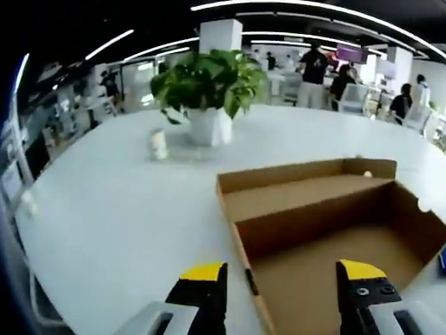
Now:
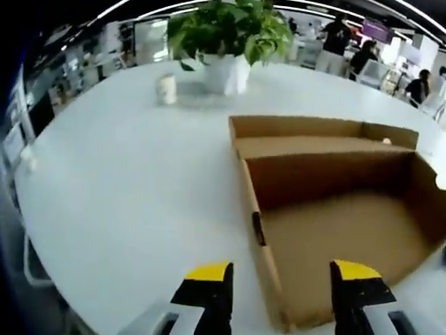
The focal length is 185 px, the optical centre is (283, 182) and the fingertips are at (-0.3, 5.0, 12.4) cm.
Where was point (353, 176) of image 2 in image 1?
[338, 214]
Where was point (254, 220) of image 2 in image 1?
[247, 274]
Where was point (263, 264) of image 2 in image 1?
[258, 311]
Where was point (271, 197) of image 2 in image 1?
[263, 247]
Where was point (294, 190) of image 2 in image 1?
[283, 240]
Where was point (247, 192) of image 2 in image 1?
[238, 249]
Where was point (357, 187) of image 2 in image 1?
[344, 223]
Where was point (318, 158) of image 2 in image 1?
[302, 206]
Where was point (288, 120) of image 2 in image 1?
[271, 171]
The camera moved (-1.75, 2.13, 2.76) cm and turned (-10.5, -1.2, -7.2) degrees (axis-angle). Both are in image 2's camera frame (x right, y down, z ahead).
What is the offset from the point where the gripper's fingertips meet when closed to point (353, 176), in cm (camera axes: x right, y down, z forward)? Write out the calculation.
Match in image 1: (338, 214)
Lens distortion: too large to triangulate
Estimated depth ≈ 25.2 cm
Right of the camera ≈ 10.0 cm
Down from the camera ≈ -0.9 cm
From the fingertips = (right, down, depth) - fingertips = (10.0, -0.9, 25.2) - (-0.3, 5.0, 12.4) = (10.3, -5.9, 12.8) cm
Between the fingers? no
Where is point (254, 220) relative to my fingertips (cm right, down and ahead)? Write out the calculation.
Match in image 1: (247, 274)
Lens distortion: too large to triangulate
Estimated depth ≈ 13.5 cm
Right of the camera = (x - centre x) · depth / focal length = (254 - 283) · 13.5 / 185 = -2.1 cm
Down from the camera = (y - centre y) · depth / focal length = (220 - 182) · 13.5 / 185 = 2.8 cm
From the fingertips = (right, down, depth) - fingertips = (-2.1, 2.8, 13.5) - (-0.3, 5.0, 12.4) = (-1.8, -2.2, 1.1) cm
Between the fingers? no
